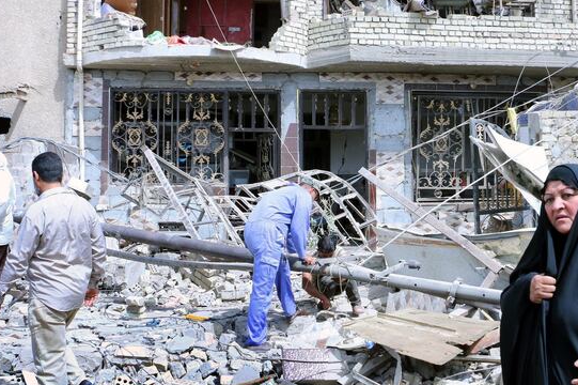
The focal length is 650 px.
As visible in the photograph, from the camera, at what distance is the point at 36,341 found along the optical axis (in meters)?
3.96

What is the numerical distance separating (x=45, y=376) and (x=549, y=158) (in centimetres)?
652

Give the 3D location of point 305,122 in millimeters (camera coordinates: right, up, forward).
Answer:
(314, 1356, 12600)

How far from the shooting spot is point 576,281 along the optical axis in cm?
214

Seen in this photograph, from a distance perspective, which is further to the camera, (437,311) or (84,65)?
(84,65)

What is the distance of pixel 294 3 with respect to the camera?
11.5 m

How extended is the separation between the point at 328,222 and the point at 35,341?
19.0 ft

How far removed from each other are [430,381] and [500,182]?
5.39m

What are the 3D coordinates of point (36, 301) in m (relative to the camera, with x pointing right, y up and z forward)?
(-1.47, -0.63, 3.96)

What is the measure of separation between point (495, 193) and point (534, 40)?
3646 mm

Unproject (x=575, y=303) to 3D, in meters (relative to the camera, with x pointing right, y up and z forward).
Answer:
(0.95, -0.37, 2.12)

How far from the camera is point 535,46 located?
37.5 ft

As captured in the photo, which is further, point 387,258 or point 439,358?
point 387,258

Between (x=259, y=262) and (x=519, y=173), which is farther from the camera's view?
(x=519, y=173)

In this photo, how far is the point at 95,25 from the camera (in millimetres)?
11301

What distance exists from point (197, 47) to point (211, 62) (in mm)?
475

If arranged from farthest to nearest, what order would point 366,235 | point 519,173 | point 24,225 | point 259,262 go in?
1. point 366,235
2. point 519,173
3. point 259,262
4. point 24,225

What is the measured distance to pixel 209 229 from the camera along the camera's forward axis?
33.3ft

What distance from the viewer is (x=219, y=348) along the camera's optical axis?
551 cm

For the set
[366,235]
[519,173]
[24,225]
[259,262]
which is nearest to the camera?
[24,225]

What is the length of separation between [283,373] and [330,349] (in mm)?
434

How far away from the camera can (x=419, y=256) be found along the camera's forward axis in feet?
24.9

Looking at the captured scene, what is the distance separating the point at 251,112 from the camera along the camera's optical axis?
12.1 metres
